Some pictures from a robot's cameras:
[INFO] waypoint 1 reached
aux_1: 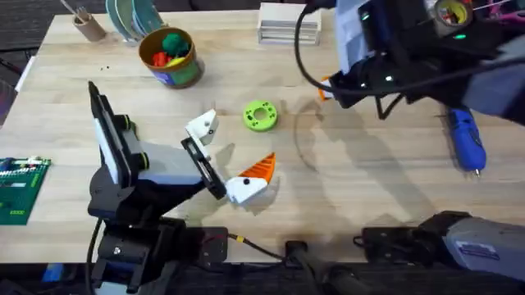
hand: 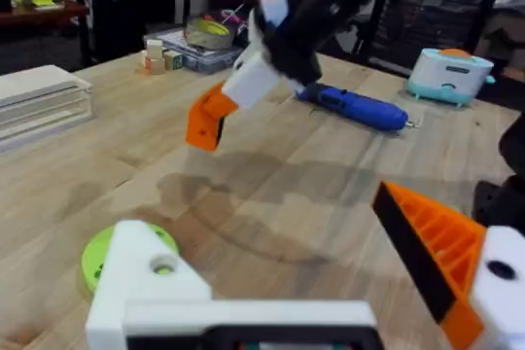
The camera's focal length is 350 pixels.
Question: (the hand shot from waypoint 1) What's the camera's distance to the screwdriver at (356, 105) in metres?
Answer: 0.628

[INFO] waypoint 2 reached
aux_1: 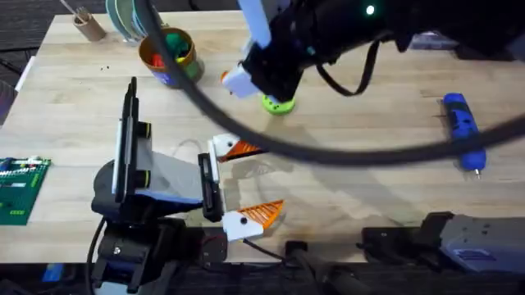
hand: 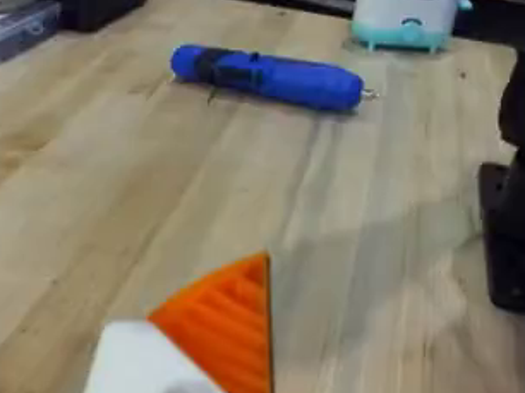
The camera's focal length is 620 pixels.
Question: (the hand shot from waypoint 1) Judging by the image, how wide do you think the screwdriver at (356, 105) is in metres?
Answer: 0.044

